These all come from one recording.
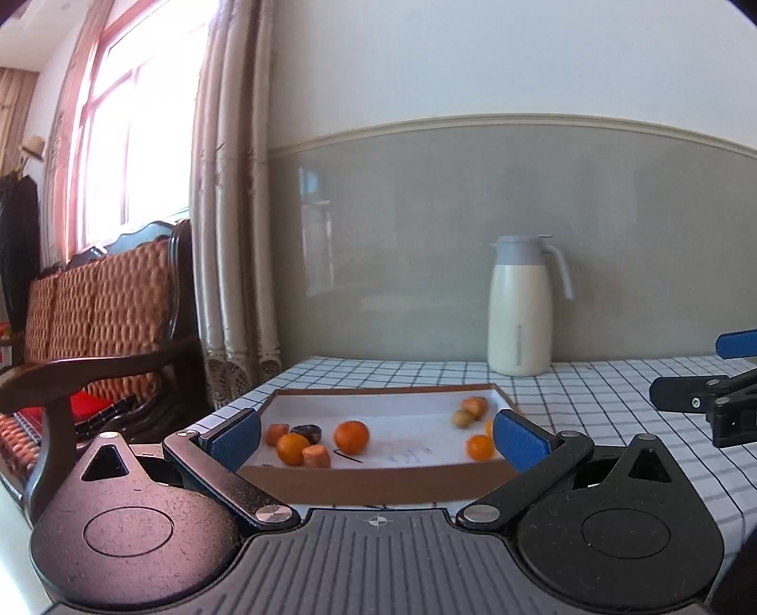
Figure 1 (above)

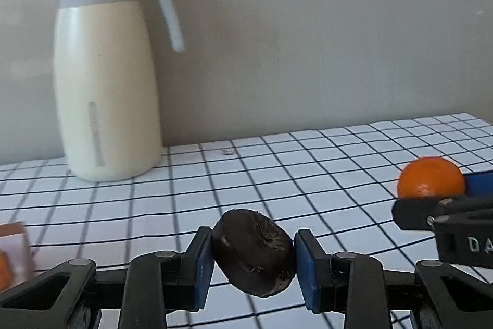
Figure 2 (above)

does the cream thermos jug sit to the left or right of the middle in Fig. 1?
right
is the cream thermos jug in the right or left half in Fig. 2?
left
